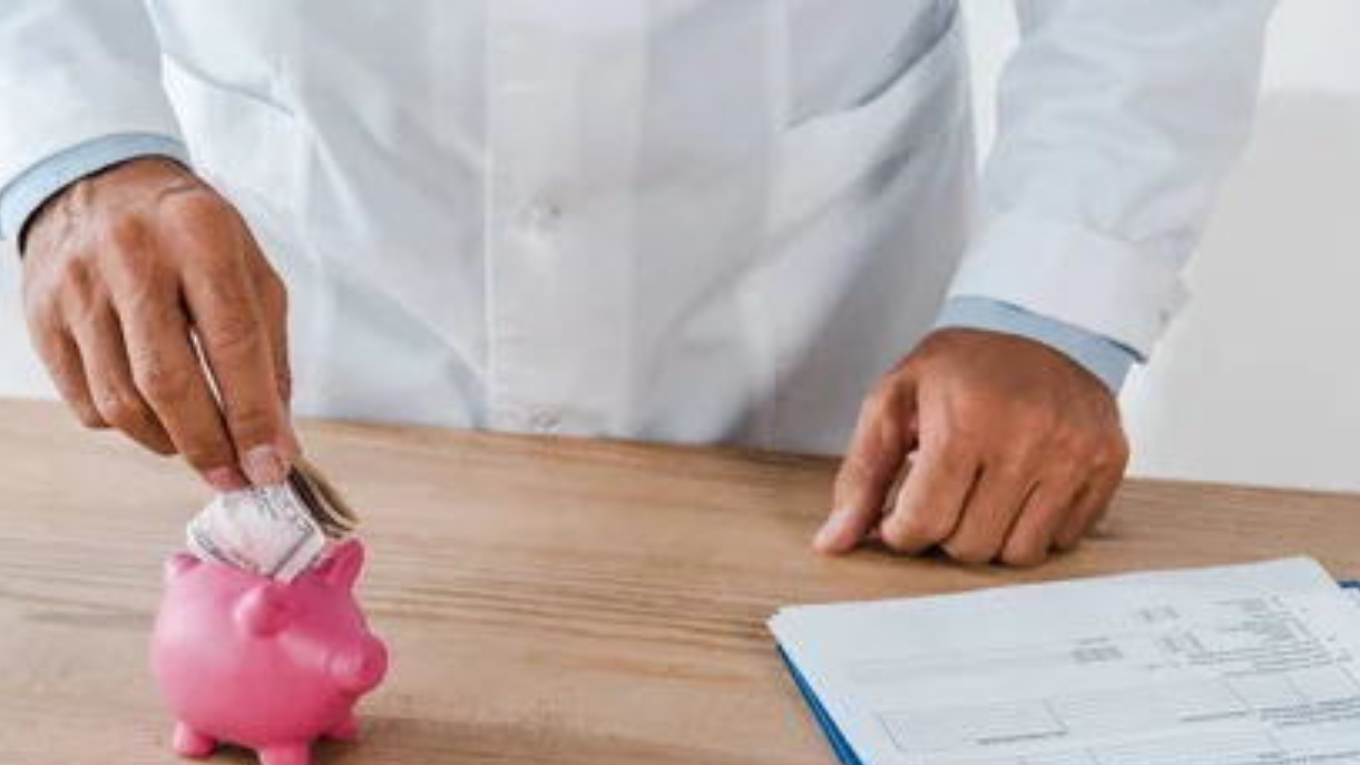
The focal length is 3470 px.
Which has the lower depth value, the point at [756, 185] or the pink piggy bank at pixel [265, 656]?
The closer one is the pink piggy bank at pixel [265, 656].
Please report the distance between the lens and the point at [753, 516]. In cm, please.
157 centimetres from the camera.
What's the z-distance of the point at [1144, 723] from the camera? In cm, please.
The depth is 137 centimetres.
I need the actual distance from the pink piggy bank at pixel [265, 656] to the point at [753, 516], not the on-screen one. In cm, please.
Roughly 34 centimetres.
